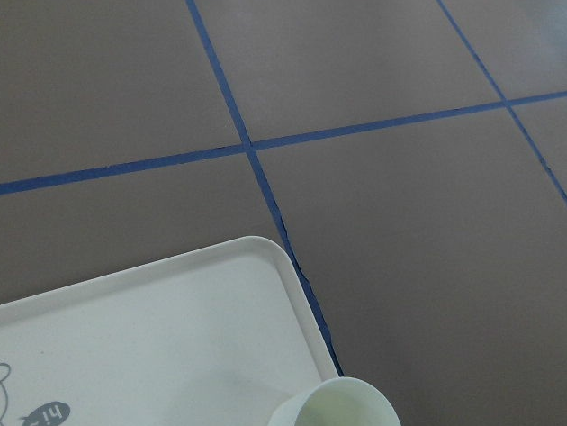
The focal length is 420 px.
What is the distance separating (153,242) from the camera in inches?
13.62

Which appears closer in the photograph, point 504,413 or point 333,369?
point 333,369

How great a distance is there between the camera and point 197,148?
397 millimetres

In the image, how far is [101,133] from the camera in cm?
37.1

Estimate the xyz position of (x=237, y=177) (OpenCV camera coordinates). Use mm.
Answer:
(-44, -33, 398)

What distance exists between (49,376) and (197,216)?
161 millimetres

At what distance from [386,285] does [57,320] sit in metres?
0.282

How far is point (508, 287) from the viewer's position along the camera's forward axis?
1.483ft

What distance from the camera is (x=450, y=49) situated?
600mm

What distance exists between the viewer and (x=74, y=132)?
0.363 metres

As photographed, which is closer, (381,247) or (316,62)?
(381,247)

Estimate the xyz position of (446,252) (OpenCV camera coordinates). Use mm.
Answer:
(173, 42, 444)

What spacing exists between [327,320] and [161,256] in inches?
6.01

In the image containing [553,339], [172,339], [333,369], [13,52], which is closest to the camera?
[172,339]

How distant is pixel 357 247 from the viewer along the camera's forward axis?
0.410 m

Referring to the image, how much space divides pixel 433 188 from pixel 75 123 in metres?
0.373

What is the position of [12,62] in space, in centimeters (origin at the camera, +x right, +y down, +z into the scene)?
(-24.1, -13.4, 37.1)

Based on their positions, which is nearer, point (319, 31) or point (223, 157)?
point (223, 157)

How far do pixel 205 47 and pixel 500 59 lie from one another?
453 mm

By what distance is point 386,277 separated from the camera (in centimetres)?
40.6

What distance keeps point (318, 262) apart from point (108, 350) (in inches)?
7.43

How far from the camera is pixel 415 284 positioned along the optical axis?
414 mm

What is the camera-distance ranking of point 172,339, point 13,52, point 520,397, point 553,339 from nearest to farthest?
point 172,339 < point 13,52 < point 520,397 < point 553,339
